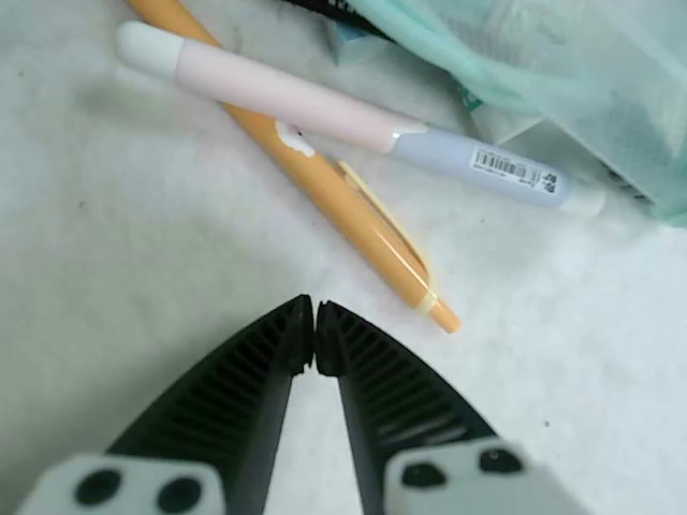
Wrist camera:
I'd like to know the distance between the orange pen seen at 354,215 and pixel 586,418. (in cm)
~8.9 cm
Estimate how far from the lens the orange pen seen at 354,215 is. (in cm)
~13.0 cm
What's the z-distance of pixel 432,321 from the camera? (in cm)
~13.9 cm
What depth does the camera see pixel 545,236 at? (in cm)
~14.4 cm
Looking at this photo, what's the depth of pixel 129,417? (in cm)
~12.5 cm
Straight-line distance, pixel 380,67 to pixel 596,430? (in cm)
~12.3 cm
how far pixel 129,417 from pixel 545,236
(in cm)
~12.6 cm
